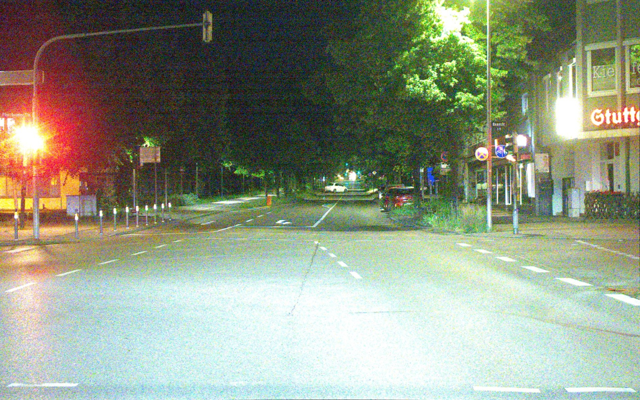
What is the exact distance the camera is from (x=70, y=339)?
1122 centimetres

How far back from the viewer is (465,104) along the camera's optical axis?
39.5 metres

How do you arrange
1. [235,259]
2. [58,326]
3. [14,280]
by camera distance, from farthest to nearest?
[235,259] > [14,280] > [58,326]

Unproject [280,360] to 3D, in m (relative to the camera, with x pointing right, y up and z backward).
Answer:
(-0.32, -1.41, -9.82)

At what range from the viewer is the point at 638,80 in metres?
39.2

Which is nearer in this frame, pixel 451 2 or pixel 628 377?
pixel 628 377

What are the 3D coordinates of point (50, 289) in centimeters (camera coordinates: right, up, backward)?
(-379, -132, -1620)

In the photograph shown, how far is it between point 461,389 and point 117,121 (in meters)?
51.0

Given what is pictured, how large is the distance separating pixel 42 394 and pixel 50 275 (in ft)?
36.7

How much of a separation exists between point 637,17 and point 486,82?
18.4 feet

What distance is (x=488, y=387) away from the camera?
343 inches

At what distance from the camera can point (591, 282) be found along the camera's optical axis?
60.7 feet

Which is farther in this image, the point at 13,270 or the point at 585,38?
the point at 585,38

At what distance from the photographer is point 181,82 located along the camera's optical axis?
199 ft

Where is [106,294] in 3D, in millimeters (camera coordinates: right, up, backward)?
(-2889, -1344, -15625)

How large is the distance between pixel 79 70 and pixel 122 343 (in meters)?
50.8

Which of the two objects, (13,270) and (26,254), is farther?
(26,254)

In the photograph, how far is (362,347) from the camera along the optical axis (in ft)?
34.9

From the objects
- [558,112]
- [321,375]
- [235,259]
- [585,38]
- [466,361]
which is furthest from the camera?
[558,112]

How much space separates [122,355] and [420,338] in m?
3.08

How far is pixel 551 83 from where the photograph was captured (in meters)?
51.2

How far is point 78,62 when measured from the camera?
60596 mm

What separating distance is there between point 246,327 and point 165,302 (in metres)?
2.81
